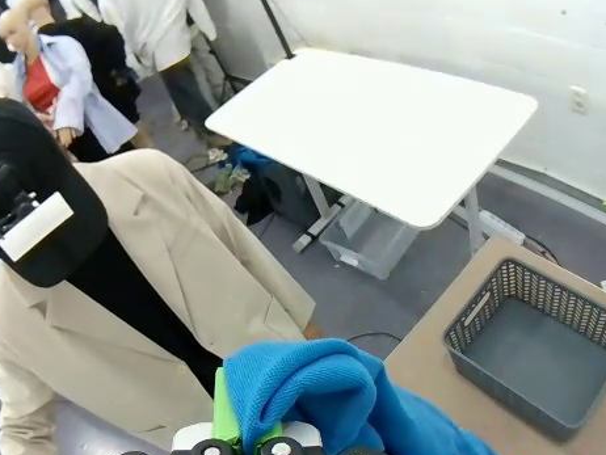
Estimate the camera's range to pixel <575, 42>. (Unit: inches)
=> Around 55.4 inches.
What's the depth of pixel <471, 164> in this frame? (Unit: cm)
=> Around 108.9 centimeters.
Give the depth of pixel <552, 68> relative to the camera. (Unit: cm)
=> Around 157.3 centimeters.
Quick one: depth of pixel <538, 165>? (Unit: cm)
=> Around 206.4 centimeters.
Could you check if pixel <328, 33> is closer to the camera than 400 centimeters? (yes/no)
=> Yes.
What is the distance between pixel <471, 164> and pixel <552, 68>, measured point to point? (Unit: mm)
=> Around 861 millimeters.
